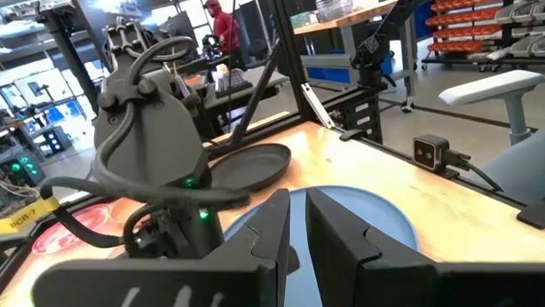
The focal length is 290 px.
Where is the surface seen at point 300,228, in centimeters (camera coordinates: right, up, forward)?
(4.1, -10.9, 41.6)

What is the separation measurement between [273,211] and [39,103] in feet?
20.522

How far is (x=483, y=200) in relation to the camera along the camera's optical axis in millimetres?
365

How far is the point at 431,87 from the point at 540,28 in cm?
103.8

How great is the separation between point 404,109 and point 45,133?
5.724 m

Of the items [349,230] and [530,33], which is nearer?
[349,230]

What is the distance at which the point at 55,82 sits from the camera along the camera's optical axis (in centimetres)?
490.7

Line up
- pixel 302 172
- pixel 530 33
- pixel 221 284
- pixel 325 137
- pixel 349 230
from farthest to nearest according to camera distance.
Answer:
pixel 530 33 → pixel 325 137 → pixel 302 172 → pixel 349 230 → pixel 221 284

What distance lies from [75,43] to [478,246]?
55.12 inches

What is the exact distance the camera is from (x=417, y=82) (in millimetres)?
3360

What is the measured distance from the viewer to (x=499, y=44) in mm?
3073

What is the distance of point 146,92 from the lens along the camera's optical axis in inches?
7.13

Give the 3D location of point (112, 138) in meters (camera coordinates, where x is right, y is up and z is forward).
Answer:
(-0.095, 0.009, 0.170)

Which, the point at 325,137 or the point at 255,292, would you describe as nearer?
the point at 255,292

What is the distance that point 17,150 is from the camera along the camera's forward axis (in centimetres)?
432.8

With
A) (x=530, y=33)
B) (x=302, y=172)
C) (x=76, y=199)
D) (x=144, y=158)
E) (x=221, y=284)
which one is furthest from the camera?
(x=530, y=33)

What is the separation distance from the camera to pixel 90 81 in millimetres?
1130

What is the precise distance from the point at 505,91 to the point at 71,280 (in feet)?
3.314

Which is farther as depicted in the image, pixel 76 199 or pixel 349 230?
pixel 76 199

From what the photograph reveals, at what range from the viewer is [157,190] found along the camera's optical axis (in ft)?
0.532

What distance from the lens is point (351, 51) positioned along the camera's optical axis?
8.193 feet

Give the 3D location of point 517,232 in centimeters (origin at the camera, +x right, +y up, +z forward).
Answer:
(27.0, -8.6, 31.1)

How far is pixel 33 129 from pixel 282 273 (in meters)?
6.293
